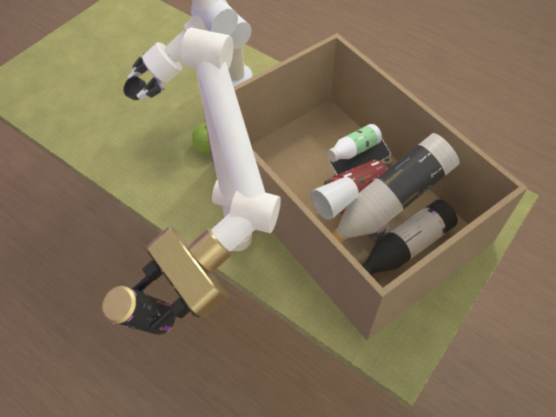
Input: Quick one: the cap @ (134, 87) or the surface at (137, 345), which is farther out from the camera?
Output: The surface at (137, 345).
Input: Quick one: the surface at (478, 252) or the can @ (135, 309), which is farther out from the camera?
Output: The surface at (478, 252).
Input: Quick one: the bottle @ (397, 188) or the surface at (304, 76), which is farther out from the camera?
Output: The surface at (304, 76).
